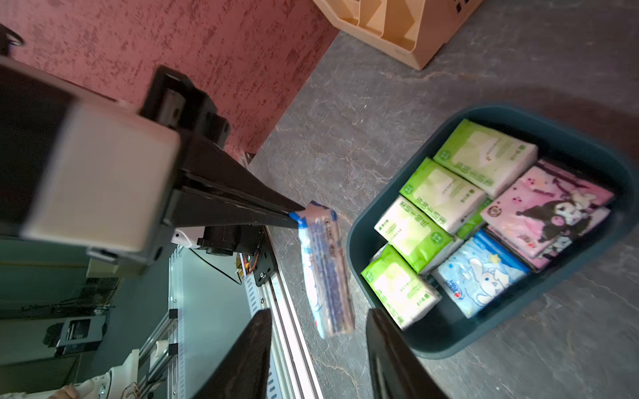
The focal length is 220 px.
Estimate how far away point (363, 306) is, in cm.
34.0
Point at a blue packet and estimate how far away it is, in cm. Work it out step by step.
Pixel: (322, 250)
Endpoints: (303, 273), (345, 264)
Size in the image = √((345 − 303)² + (273 − 264)²) = 43 px
True size ≈ 2.5 cm
Distance = focal length × true size ÷ size in the image = 220 × 2.5 ÷ 43 = 12.8 cm
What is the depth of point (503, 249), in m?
0.229
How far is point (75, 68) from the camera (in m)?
0.459
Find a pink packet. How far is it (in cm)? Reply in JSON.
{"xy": [540, 211], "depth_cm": 19.3}
